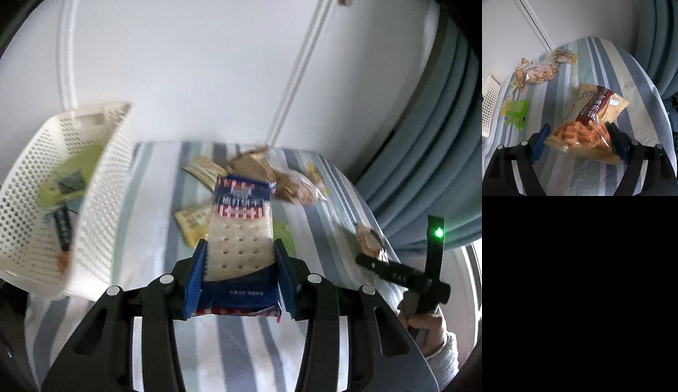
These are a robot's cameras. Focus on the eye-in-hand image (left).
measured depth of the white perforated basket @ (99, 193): 15.2 cm
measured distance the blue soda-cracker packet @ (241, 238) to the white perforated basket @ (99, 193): 15.0 cm
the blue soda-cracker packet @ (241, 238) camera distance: 11.8 cm
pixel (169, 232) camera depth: 23.3 cm
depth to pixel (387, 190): 42.2 cm
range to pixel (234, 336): 16.2 cm
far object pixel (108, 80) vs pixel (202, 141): pixel (202, 141)
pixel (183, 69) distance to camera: 24.8 cm
